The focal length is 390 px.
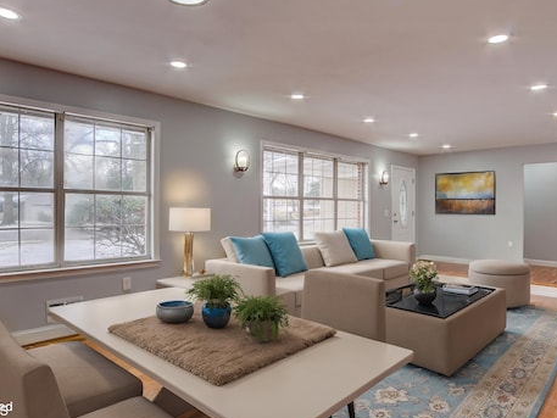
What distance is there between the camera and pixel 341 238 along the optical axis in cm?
533

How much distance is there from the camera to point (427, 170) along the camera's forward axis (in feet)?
28.2

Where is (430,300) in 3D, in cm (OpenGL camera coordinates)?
(126, -75, -322)

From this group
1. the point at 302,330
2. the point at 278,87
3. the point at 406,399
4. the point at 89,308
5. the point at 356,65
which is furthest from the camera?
the point at 278,87

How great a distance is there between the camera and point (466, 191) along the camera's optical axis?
7.97 m

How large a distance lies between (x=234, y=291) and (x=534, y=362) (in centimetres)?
268

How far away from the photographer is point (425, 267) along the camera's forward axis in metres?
3.24

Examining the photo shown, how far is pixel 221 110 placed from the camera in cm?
476

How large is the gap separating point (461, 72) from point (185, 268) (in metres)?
3.27

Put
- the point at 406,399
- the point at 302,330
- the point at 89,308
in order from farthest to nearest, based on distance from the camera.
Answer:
the point at 406,399 > the point at 89,308 > the point at 302,330

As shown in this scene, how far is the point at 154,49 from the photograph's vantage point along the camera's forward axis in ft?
9.81

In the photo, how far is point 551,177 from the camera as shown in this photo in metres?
7.86

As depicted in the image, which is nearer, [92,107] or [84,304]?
[84,304]

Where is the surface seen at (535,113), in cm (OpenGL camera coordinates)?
(317, 117, -472)

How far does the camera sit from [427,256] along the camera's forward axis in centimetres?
860

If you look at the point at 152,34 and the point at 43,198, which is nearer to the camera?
the point at 152,34

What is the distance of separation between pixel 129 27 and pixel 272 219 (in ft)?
10.7

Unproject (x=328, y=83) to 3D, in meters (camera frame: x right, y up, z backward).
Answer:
(0.48, 1.20, -3.72)

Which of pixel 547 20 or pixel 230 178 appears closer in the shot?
pixel 547 20

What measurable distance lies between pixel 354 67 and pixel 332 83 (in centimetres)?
45

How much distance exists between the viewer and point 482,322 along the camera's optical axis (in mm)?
3199

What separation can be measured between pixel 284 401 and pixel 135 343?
2.38 ft

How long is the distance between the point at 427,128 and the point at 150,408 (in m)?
5.36
